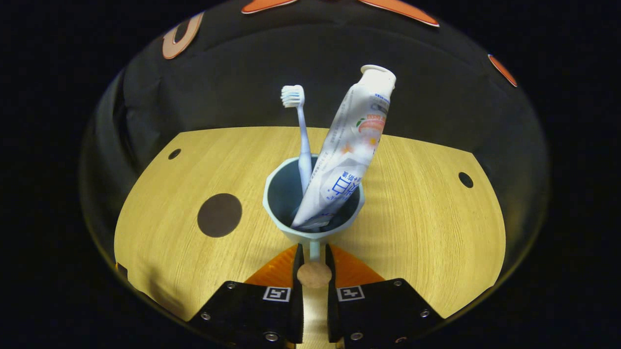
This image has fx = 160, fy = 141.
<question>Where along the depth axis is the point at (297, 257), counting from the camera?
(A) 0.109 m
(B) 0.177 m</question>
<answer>A</answer>
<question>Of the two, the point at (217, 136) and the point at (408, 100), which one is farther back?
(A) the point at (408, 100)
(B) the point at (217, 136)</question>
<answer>B</answer>
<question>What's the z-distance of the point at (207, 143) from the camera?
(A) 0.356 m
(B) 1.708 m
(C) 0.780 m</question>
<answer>A</answer>
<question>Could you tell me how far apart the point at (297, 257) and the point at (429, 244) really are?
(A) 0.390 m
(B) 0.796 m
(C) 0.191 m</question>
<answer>C</answer>
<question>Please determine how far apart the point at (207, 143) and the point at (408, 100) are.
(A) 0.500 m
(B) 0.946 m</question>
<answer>A</answer>
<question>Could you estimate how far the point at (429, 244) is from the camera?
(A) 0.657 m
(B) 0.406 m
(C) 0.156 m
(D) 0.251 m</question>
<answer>C</answer>
